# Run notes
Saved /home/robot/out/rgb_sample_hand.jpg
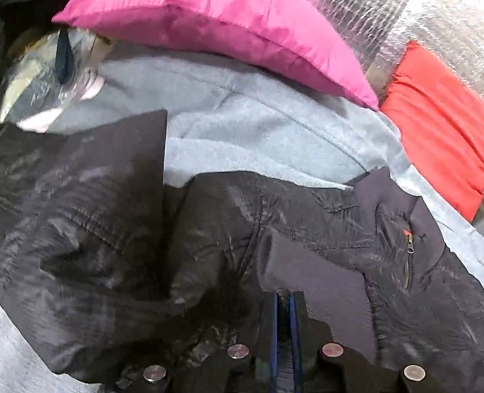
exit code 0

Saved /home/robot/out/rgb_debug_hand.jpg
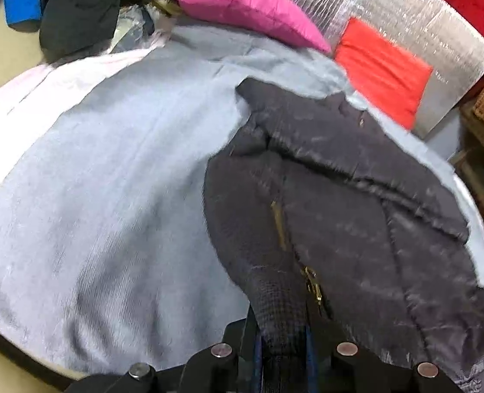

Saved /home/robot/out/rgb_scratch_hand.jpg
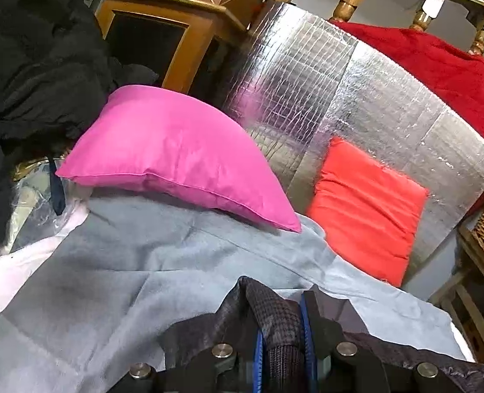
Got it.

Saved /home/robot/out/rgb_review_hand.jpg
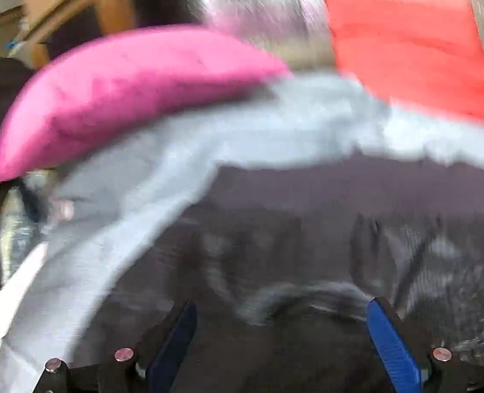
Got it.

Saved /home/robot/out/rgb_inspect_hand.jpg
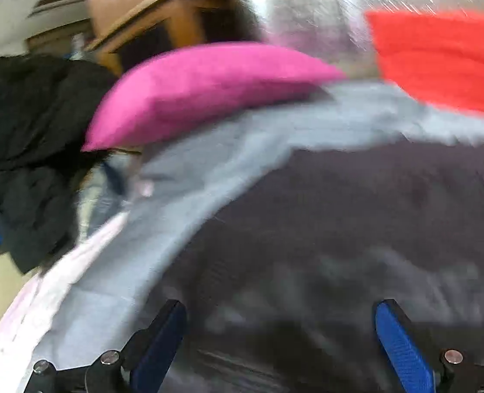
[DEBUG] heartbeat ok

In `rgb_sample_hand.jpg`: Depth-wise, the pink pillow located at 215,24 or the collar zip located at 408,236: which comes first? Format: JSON {"result": "pink pillow"}
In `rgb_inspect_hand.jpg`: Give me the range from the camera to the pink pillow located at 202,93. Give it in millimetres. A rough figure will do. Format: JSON {"result_mm": 356}
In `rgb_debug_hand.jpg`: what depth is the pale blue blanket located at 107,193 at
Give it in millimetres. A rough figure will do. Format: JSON {"result_mm": 236}
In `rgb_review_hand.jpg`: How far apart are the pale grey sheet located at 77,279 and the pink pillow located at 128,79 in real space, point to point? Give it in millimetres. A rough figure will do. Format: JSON {"result_mm": 222}
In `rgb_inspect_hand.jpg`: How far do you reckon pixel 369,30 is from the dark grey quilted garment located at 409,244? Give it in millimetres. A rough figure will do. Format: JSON {"result_mm": 750}
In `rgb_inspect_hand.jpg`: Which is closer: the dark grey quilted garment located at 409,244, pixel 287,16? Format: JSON {"result": "dark grey quilted garment located at 409,244"}
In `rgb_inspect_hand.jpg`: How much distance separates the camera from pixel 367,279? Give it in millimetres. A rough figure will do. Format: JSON {"result_mm": 130}
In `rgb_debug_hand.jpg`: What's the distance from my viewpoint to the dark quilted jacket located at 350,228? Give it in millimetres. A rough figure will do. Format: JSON {"result_mm": 289}
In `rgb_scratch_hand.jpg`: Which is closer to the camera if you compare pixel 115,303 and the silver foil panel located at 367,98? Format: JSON {"result": "pixel 115,303"}
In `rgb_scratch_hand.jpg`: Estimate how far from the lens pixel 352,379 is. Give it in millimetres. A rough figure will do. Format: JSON {"result_mm": 58}
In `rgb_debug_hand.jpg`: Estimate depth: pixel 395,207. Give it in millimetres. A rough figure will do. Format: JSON {"result_mm": 359}
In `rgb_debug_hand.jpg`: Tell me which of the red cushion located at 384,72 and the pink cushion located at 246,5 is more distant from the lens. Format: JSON {"result": "red cushion"}
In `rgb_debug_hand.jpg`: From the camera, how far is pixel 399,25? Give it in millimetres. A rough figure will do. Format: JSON {"result_mm": 763}
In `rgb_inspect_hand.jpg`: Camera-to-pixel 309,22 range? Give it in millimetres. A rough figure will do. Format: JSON {"result_mm": 668}
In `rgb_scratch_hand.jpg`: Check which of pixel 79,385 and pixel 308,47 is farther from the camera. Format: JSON {"result": "pixel 308,47"}
